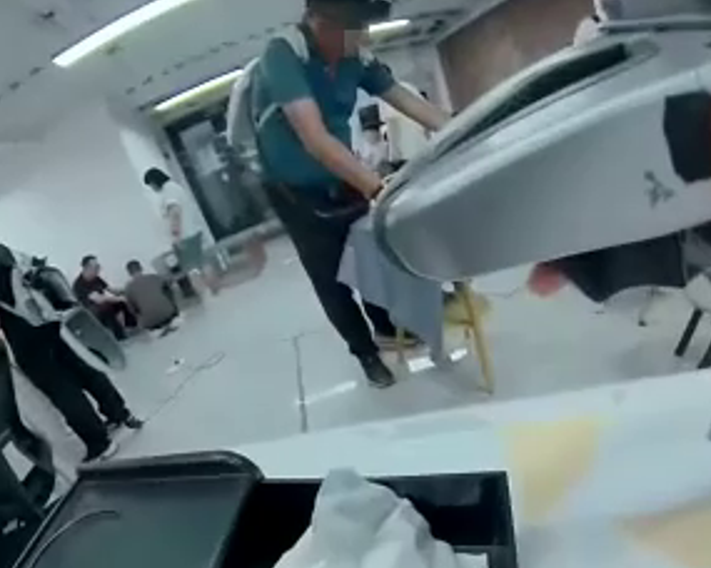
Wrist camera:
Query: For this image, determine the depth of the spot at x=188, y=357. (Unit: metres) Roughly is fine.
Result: 2.9 meters
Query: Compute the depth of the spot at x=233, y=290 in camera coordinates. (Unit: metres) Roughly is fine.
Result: 4.4 meters
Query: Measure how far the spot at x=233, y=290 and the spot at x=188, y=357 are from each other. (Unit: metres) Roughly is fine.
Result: 1.6 meters
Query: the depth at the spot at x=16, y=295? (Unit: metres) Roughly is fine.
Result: 1.6 meters
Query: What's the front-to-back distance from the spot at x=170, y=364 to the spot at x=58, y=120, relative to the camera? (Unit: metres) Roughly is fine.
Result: 0.8 meters
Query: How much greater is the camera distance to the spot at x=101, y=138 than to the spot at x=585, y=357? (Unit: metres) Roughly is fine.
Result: 2.3 meters
